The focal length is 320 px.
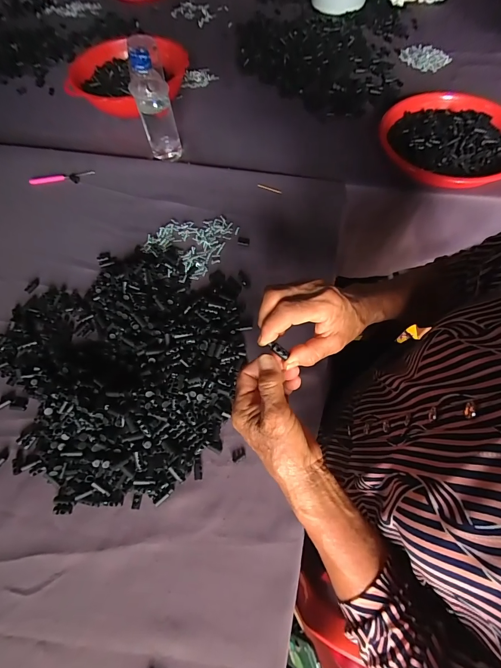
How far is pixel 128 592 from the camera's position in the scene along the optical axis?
1.081 ft

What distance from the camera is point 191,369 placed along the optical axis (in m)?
0.402

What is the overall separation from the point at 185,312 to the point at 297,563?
0.325 metres

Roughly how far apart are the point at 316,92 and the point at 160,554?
90.6cm

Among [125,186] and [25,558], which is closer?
[25,558]

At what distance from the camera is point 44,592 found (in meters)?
0.332

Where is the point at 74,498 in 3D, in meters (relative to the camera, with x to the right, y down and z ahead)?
(-0.195, 0.182, 0.359)

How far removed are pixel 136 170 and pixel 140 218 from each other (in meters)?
0.126

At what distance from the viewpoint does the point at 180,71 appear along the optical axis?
762 mm

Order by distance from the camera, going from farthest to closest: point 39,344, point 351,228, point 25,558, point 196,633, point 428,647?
point 351,228 > point 39,344 > point 25,558 > point 196,633 > point 428,647

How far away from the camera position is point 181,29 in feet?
3.188

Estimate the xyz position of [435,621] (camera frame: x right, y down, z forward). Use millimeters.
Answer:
(145, 224, 252)

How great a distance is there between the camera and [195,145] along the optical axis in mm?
680

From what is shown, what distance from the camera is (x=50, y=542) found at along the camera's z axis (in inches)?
13.78

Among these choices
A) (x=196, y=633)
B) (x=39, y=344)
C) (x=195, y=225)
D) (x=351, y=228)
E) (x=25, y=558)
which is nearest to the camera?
(x=196, y=633)

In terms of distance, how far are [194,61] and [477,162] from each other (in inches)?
28.27

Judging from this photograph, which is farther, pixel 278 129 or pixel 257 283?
pixel 278 129

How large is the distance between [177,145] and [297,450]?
2.178 ft

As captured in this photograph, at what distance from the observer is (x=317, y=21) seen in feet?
2.810

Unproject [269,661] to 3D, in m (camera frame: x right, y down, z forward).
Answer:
(0.018, 0.308, 0.304)

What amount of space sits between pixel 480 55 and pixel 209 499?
3.681 feet

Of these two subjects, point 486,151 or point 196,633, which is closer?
point 196,633

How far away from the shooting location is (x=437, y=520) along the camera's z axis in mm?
206
